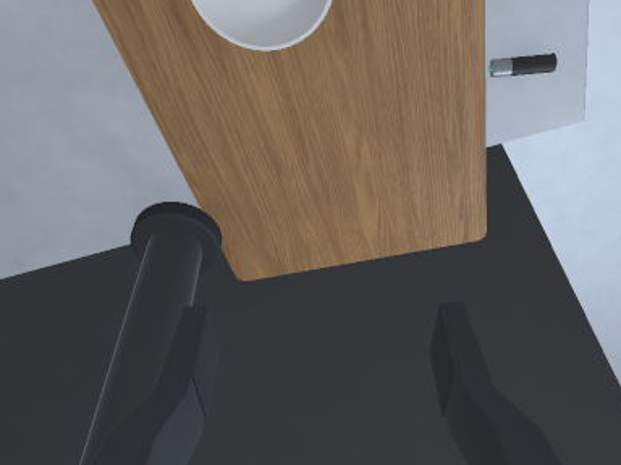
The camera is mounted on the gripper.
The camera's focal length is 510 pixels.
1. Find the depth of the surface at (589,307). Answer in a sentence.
I'd say 1.591 metres.
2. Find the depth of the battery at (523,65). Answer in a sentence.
I'd say 0.408 metres.
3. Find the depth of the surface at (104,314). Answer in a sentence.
I'd say 0.978 metres.
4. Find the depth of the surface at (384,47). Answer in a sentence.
I'd say 0.412 metres.
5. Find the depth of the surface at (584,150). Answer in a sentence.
I'd say 1.193 metres.
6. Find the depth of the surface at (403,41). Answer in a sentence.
I'd say 0.409 metres.
